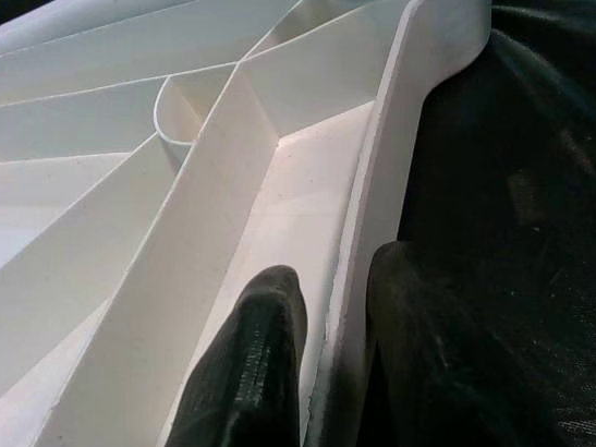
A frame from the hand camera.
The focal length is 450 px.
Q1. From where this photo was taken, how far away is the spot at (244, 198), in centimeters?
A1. 17.1 centimeters or so.

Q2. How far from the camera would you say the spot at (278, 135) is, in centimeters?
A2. Maybe 19.7 centimeters.

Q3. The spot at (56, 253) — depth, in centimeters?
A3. Maybe 15.6 centimeters.

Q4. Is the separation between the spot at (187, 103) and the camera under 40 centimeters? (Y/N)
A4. Y

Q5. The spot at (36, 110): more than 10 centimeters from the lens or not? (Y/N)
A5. Y

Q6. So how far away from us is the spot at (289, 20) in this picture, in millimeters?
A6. Its depth is about 183 millimeters.

